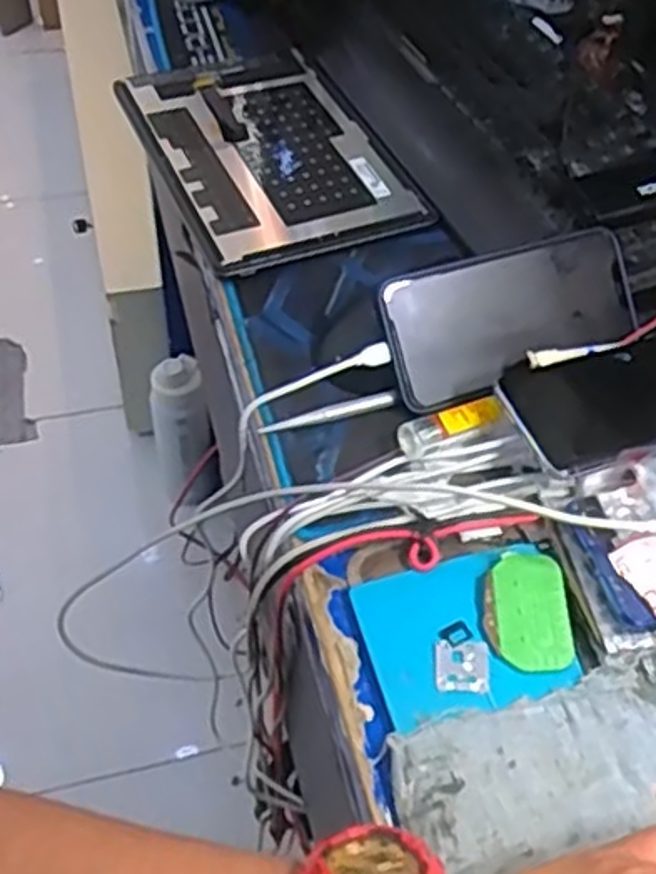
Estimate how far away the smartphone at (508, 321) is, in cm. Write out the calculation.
Edge pixels: (389, 351), (625, 284)
Physical size across the line of sight: about 14.5 cm
Apparent size = sqrt((625 - 389)^2 + (351 - 284)^2) = 245 px
Focal length: about 960 px
Depth = focal length * physical size / apparent size = 960 * 14.5 / 245 = 56.8 cm
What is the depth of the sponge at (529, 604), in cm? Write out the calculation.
Edge pixels: (529, 549), (529, 674)
Physical size across the line of sight: about 6.1 cm
Apparent size = 674 - 549 = 125 px
Depth = focal length * physical size / apparent size = 960 * 6.1 / 125 = 46.8 cm
